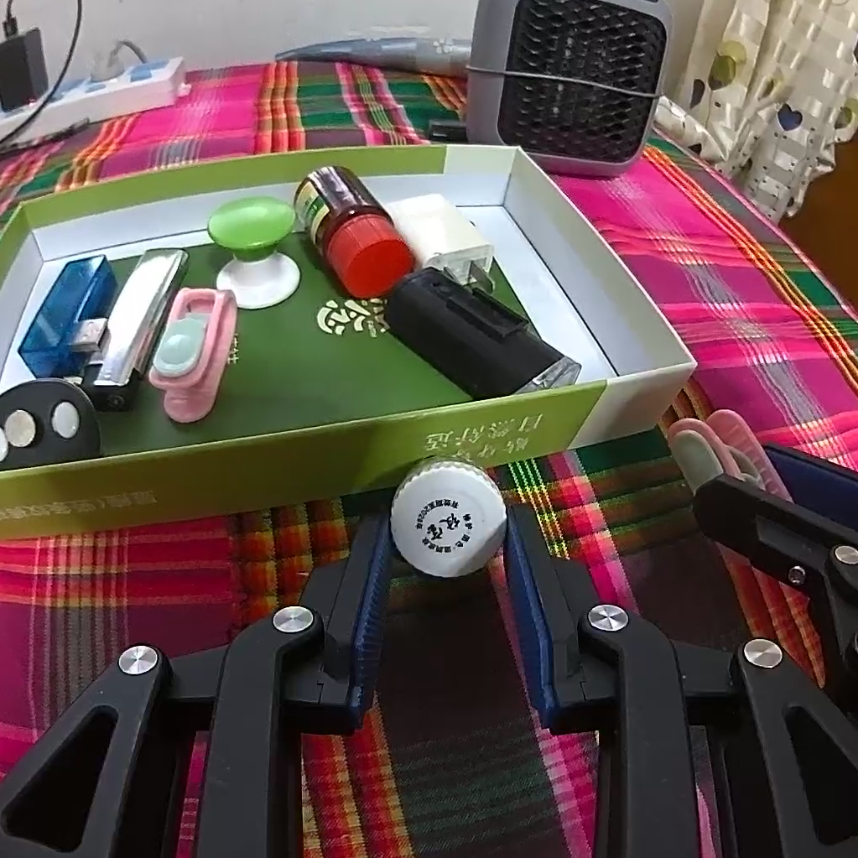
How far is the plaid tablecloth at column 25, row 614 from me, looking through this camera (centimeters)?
10.0 centimeters
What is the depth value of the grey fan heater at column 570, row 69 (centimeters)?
23.9 centimeters
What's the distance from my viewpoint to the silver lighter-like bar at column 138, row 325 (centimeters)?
15.8 centimeters
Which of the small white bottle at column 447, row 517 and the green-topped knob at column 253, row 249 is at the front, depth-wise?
the small white bottle
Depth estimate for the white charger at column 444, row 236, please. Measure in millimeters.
195 millimeters
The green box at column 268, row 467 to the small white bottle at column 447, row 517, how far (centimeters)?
4.5 centimeters
